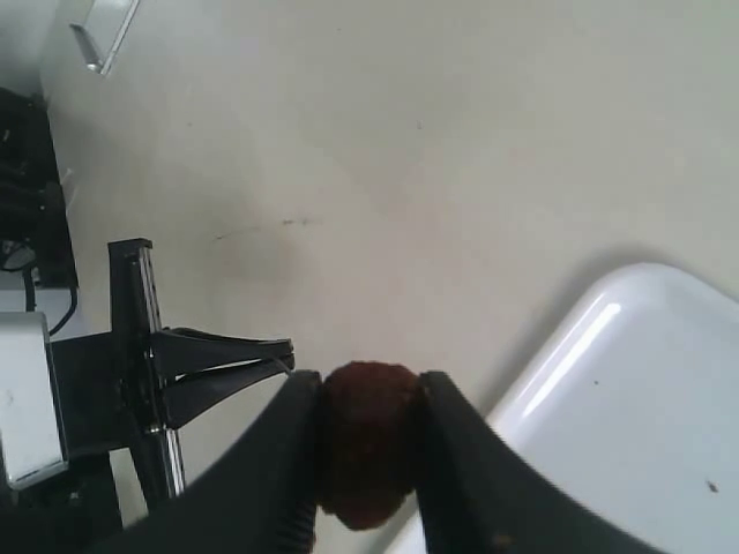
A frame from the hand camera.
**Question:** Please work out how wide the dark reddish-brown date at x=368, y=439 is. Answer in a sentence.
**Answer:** The physical width of the dark reddish-brown date at x=368, y=439 comes out to 1.9 cm.

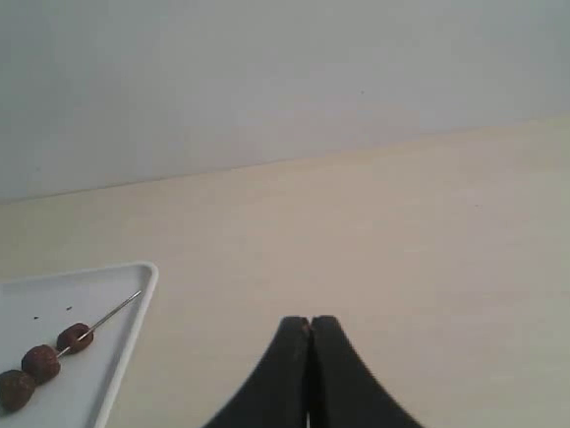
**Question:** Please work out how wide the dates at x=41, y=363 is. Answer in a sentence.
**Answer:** The physical width of the dates at x=41, y=363 comes out to 2.9 cm.

